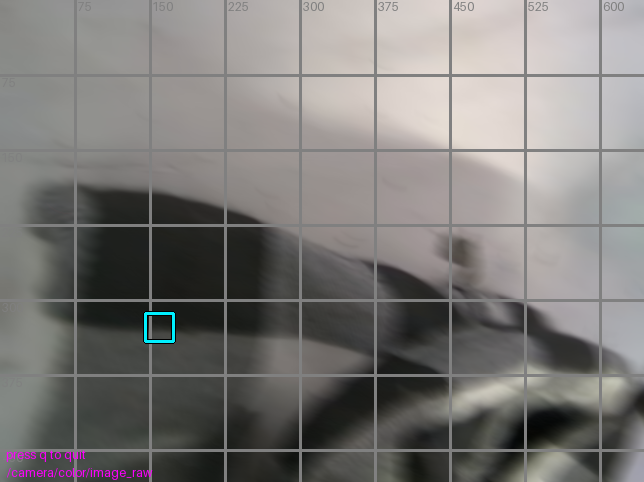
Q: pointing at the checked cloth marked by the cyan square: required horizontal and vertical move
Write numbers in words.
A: three centimetres left, then four centimetres up
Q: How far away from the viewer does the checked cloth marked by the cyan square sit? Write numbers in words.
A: seven centimetres
